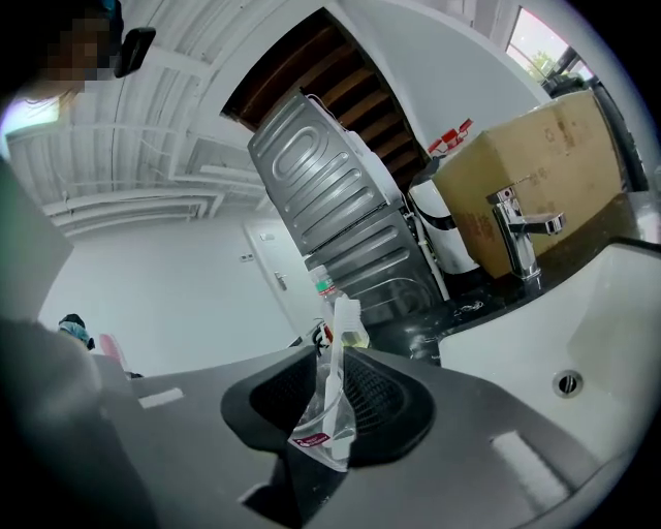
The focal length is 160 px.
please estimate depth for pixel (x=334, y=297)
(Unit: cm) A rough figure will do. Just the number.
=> 32
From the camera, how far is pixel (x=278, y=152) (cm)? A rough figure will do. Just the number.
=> 69
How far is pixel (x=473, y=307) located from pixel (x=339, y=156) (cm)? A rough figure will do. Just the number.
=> 68
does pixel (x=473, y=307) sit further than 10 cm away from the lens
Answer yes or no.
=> Yes
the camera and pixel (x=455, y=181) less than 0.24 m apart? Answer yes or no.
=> No
